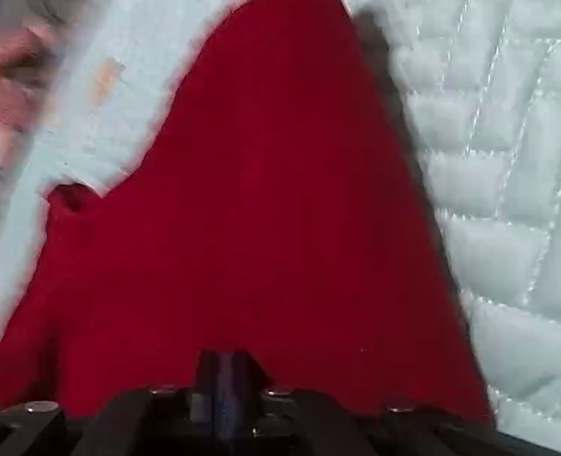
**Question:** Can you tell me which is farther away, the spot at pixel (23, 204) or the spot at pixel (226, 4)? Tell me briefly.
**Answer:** The farther one is the spot at pixel (23, 204).

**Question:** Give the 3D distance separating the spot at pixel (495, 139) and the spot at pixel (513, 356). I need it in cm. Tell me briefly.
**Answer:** They're about 4.8cm apart.

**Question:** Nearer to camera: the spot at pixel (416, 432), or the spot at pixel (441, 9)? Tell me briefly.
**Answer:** Closer: the spot at pixel (416, 432)

